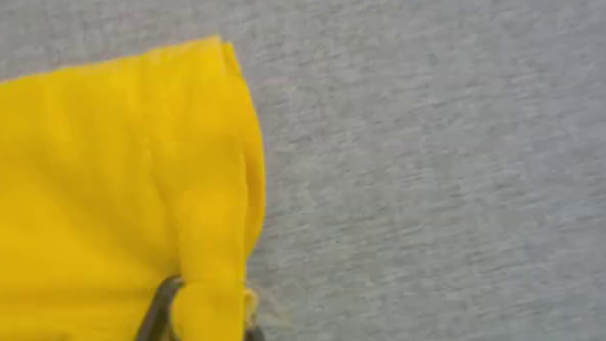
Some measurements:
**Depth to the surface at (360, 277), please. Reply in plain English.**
That's 112 millimetres.

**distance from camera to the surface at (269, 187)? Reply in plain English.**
Roughly 115 millimetres.

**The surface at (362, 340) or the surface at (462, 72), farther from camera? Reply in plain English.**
The more distant is the surface at (462, 72).

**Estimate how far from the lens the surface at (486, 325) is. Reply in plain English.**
It's roughly 114 millimetres from the lens.

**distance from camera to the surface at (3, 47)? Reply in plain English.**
Around 117 millimetres.

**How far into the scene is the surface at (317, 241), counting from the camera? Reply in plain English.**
113 millimetres or so.

